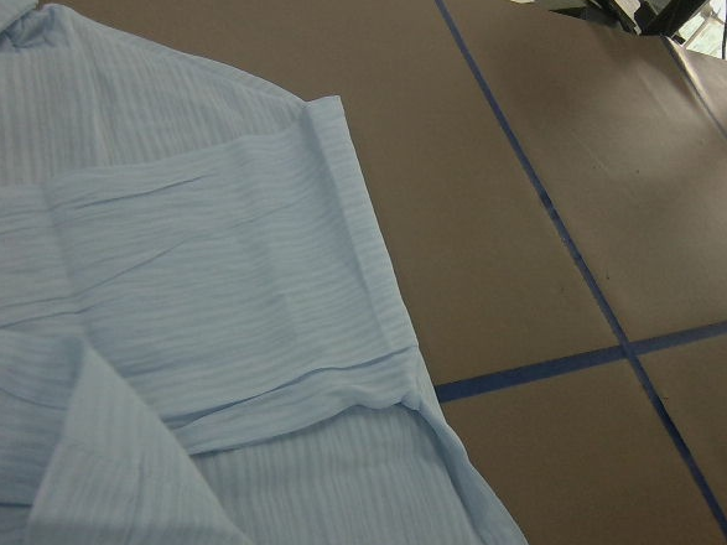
Question: What distance separates the spot at pixel [268, 40] from the camera? Answer in m.
Answer: 0.406 m

Question: Let me know the depth of the spot at pixel [195, 76]. Answer in m.
Answer: 0.355 m

Question: distance camera the spot at pixel [178, 515]
Answer in m.
Answer: 0.209 m

Question: As seen in the photo, which lies farther from the camera: the spot at pixel [467, 508] or the spot at pixel [595, 81]?
Answer: The spot at pixel [595, 81]

